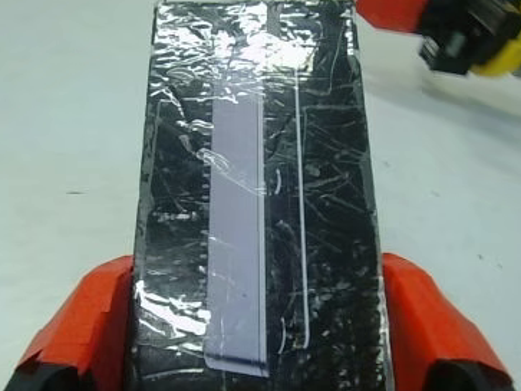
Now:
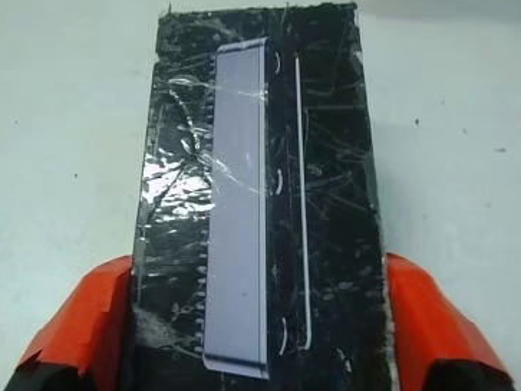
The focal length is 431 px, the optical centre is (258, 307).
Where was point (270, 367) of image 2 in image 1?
moved
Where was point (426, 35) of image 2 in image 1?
[400, 119]
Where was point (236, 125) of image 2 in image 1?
moved
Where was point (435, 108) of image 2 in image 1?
[398, 158]
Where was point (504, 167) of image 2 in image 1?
[433, 198]
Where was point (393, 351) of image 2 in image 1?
moved
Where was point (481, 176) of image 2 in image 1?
[419, 199]
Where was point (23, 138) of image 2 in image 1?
[125, 94]
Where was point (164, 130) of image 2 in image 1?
moved
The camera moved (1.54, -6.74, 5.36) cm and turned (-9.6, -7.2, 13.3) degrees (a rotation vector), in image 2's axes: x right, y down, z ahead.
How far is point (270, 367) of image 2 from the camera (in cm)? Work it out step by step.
In image 1: it moved, so can't triangulate
Depth by eye ~ 9.4 cm
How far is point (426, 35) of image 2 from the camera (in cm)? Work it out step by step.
In image 1: (400, 119)
Lens distortion: small
With the camera's turn undone = (400, 119) rotated by (9.6, 7.2, -13.3) degrees = (416, -26)
Parallax in y = -26 - 35 = -61 px
Pixels from centre = -26 - 307 = -333 px
Depth = (focal length * move down - pixels from centre * move ahead) / parallax = (431 * (-6.74) - (-333) * 5.36) / (-61) = (-2904.94 - (-1784.88)) / (-61) = -1120.06 / (-61) = 18.4 cm
